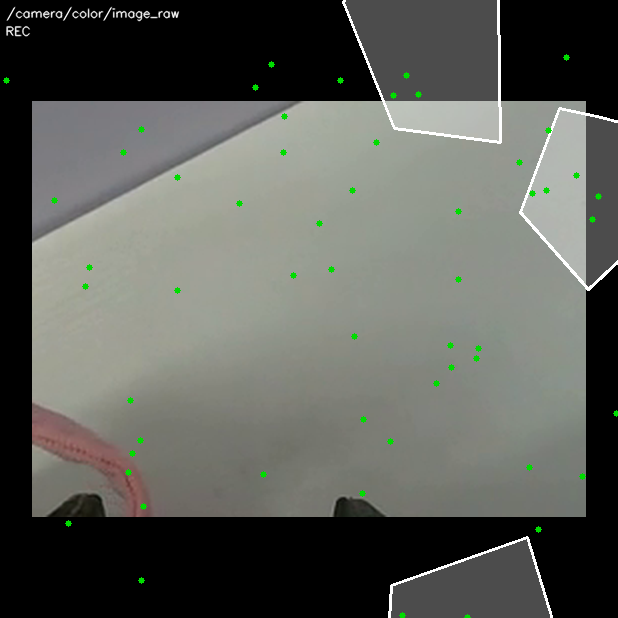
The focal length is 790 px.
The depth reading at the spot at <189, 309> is 328 mm.
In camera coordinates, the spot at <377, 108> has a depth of 343 mm.
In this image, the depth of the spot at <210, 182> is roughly 344 mm.
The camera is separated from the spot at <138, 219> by 344 mm.
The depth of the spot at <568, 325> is 304 mm.
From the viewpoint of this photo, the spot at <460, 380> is 303 mm away.
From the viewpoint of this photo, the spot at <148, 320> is 329 mm away.
